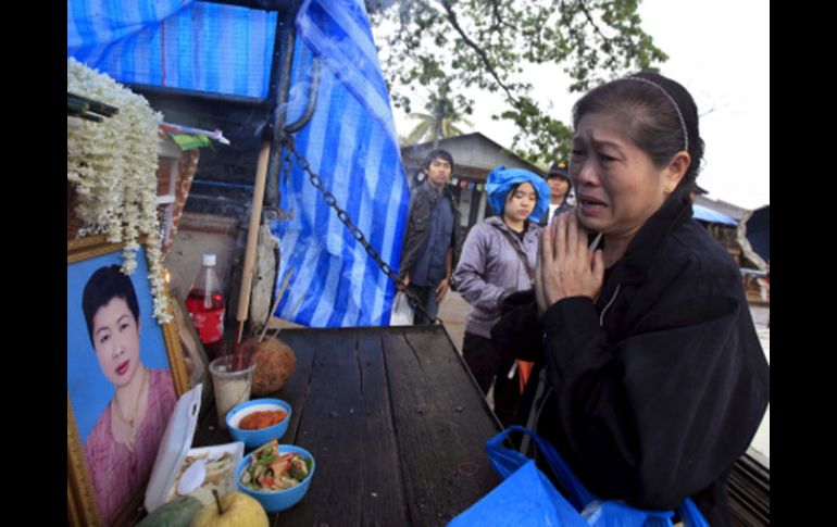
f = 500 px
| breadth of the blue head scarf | 25cm |
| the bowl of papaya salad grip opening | 12cm |
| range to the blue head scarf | 189cm |
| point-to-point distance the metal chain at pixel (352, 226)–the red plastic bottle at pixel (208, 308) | 50cm |
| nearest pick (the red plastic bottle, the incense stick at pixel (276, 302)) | The incense stick |
